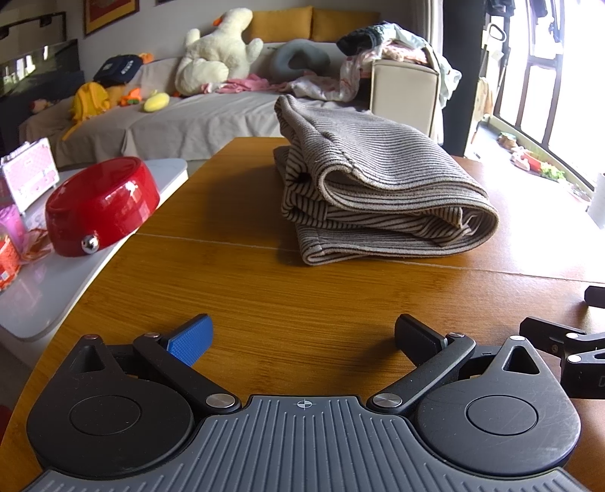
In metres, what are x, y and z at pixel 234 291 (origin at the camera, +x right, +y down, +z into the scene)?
(-0.045, 0.027, 0.179)

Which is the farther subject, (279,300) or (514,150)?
(514,150)

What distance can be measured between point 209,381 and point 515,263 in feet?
0.817

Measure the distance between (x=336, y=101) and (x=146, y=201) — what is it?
2.732 ft

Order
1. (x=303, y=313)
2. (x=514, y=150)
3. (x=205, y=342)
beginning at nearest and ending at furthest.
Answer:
(x=205, y=342), (x=303, y=313), (x=514, y=150)

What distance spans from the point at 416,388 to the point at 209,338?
0.359ft

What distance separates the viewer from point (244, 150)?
37.9 cm

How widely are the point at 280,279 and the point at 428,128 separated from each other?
3.204ft

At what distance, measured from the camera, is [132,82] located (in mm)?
1449

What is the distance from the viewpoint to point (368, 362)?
14.0 centimetres

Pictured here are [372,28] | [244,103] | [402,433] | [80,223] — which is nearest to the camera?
[402,433]

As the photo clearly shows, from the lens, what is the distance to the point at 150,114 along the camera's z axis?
113.0 centimetres

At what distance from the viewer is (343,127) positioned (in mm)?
218

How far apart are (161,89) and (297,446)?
202.5cm

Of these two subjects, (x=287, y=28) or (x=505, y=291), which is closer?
(x=505, y=291)

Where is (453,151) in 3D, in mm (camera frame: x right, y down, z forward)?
(872, -575, 1404)

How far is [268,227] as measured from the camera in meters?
0.233

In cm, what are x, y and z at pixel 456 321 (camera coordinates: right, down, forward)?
(9.8, 4.5, 15.7)

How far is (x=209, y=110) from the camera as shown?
104.5 centimetres

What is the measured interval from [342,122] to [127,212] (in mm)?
389

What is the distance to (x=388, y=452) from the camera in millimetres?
45

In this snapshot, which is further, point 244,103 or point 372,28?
point 244,103

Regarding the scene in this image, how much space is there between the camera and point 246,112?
0.993 metres
